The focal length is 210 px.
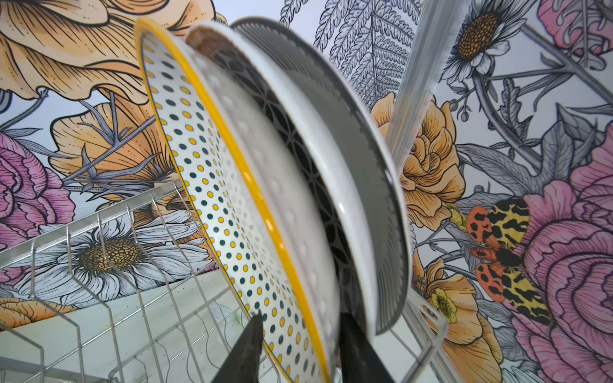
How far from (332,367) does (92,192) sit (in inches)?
15.94

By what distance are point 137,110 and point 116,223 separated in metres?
0.20

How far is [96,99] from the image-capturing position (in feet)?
0.82

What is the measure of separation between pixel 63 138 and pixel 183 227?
202 mm

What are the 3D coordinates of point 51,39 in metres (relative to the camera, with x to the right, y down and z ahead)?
(-0.243, -0.150, 0.210)

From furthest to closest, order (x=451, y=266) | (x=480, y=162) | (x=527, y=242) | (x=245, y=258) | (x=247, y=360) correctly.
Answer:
(x=451, y=266) > (x=480, y=162) > (x=527, y=242) > (x=245, y=258) > (x=247, y=360)

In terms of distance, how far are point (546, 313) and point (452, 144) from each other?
236 mm

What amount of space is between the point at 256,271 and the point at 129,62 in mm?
258

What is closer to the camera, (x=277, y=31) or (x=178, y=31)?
(x=277, y=31)

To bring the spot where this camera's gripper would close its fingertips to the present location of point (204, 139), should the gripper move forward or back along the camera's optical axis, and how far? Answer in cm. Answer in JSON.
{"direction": "forward", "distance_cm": 7.6}

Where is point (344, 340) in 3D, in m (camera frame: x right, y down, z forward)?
(0.016, 0.046, 0.077)

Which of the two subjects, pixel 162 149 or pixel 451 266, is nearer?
pixel 162 149

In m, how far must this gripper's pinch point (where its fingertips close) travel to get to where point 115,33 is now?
0.31

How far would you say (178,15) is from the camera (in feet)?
0.75

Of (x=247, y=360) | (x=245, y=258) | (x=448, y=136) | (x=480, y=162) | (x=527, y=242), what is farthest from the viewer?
(x=448, y=136)

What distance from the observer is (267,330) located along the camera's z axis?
0.16 meters

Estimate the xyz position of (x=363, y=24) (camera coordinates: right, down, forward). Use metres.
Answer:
(0.085, -0.224, 0.288)

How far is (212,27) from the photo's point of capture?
0.263 feet

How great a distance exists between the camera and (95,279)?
428mm

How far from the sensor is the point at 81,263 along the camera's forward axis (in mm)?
390

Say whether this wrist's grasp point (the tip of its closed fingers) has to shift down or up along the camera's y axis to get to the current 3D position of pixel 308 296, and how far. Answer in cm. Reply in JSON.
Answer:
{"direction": "up", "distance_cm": 2.3}

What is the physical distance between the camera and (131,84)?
251 mm

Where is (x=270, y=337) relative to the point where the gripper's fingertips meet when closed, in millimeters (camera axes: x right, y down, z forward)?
(-21, 43, 64)

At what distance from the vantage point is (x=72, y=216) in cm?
32.8

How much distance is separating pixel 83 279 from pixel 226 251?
0.43 metres

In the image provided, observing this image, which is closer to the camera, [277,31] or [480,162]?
[277,31]

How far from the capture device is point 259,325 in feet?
0.27
